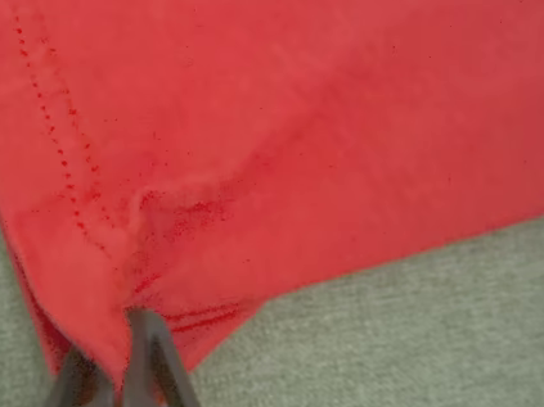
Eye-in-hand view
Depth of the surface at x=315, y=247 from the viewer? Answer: 0.114 m
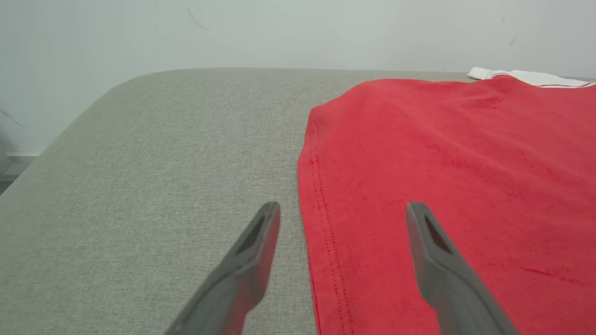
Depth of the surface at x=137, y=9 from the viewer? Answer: 0.562 m
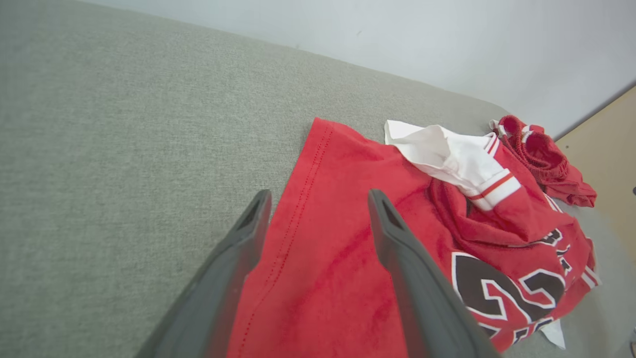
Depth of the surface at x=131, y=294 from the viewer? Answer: 0.109 m
